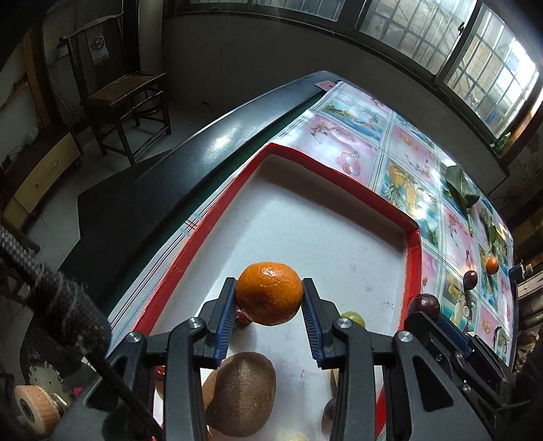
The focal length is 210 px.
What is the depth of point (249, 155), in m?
0.238
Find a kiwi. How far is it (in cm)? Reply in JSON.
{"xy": [243, 394], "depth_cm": 9.2}
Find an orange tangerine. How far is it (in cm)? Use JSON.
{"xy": [269, 292], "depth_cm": 9.7}
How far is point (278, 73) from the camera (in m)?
1.030
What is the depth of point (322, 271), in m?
0.182
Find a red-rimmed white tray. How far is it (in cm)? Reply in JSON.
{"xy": [322, 220], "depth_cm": 20.8}
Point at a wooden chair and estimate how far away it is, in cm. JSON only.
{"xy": [126, 92], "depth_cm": 71.8}
